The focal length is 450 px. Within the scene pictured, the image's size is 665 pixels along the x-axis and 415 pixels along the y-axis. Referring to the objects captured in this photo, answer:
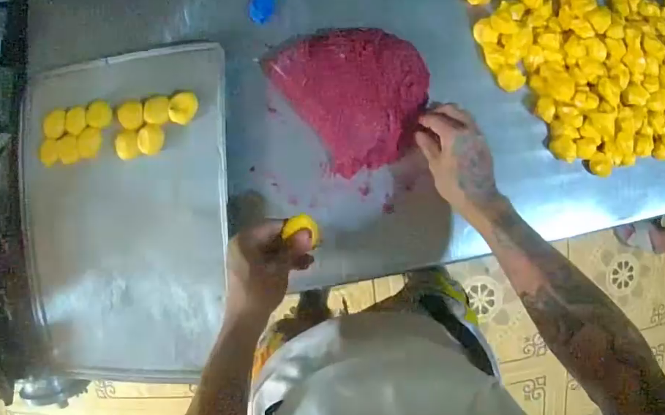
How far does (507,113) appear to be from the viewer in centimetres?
58.3

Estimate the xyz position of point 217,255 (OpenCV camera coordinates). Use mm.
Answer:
(-154, 63, 584)

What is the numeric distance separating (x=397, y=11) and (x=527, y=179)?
300 mm

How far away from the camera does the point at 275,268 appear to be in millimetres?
491

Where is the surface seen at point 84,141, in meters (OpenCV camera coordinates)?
(-0.351, -0.095, 0.561)

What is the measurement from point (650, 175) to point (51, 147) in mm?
901

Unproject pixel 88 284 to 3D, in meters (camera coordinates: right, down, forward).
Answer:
(-0.356, 0.105, 0.576)

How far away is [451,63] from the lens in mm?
583

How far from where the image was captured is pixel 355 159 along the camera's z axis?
0.589m

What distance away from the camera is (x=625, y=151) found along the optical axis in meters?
0.561

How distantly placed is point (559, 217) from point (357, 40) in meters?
0.382

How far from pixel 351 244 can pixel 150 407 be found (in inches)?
48.20

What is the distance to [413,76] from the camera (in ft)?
1.891

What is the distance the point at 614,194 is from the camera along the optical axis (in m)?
0.581

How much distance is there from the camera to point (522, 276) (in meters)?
0.443

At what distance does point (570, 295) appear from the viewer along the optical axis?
15.39 inches
